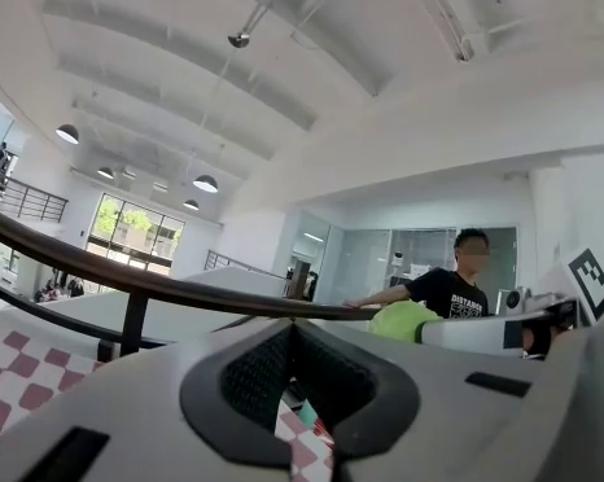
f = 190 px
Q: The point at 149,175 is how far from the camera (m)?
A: 5.00 m
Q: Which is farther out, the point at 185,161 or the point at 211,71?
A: the point at 185,161
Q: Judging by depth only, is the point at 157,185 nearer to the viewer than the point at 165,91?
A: no
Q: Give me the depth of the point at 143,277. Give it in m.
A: 0.47 m
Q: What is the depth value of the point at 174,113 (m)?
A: 3.04 m
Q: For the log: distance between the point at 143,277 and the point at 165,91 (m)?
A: 4.30 m
